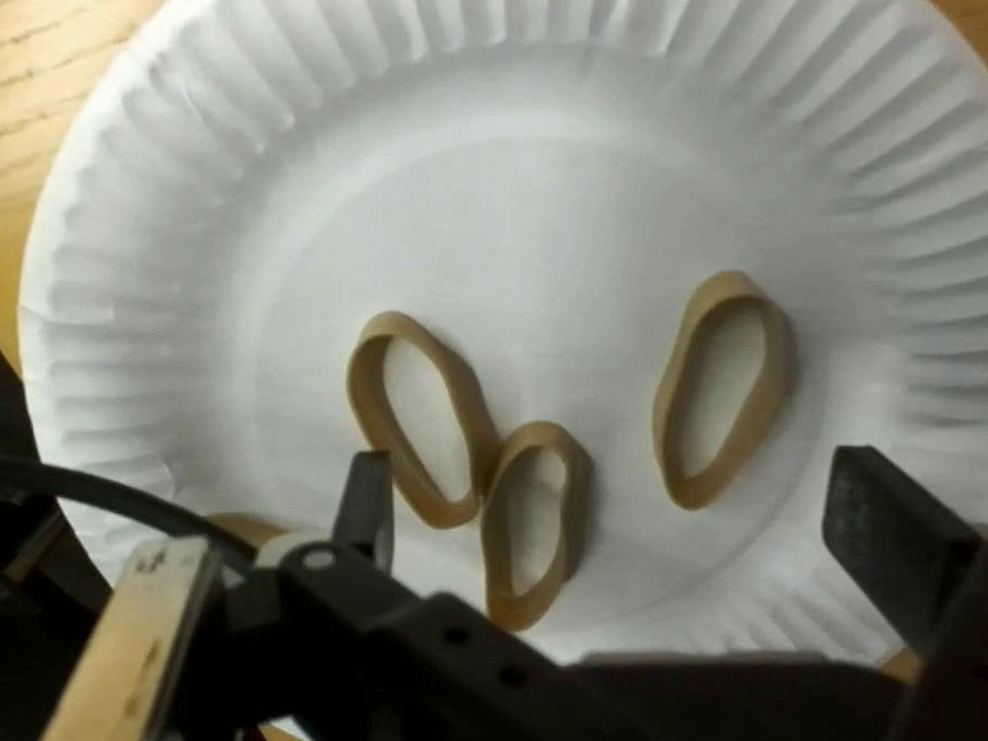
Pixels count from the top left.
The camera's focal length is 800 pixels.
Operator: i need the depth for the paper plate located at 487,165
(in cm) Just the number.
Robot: 16.7
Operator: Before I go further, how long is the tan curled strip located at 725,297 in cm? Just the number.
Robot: 5.5
